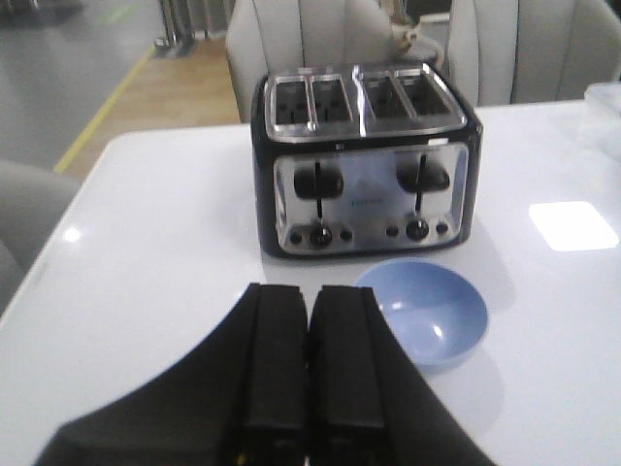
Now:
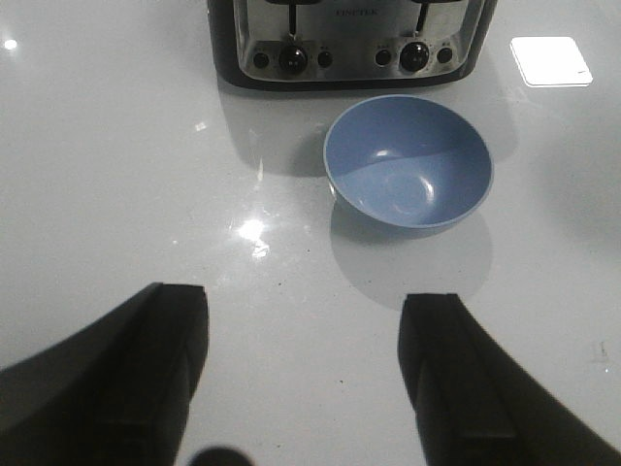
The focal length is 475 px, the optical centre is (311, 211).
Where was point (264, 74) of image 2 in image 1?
[298, 249]
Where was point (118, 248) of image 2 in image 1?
hidden
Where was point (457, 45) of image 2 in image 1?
[450, 220]
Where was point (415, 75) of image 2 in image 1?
[419, 244]
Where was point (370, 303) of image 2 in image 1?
hidden
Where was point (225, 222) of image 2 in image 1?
hidden
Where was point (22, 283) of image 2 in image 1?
hidden
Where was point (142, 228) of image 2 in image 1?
hidden
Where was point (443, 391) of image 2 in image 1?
on the gripper
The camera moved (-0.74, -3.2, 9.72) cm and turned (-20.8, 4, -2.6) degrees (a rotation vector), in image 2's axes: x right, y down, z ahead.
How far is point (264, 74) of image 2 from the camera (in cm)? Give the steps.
In image 1: (298, 249)
Lens distortion: small
With the camera's turn undone = (298, 249) rotated by (20.8, -4, 2.6) degrees = (265, 71)
Parallax in y = 71 − 74 = -3 px, too small to triangulate
Estimated depth ≈ 45.6 cm
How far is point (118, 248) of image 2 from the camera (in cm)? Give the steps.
In image 1: hidden, so can't triangulate
Estimated depth ≈ 39.2 cm
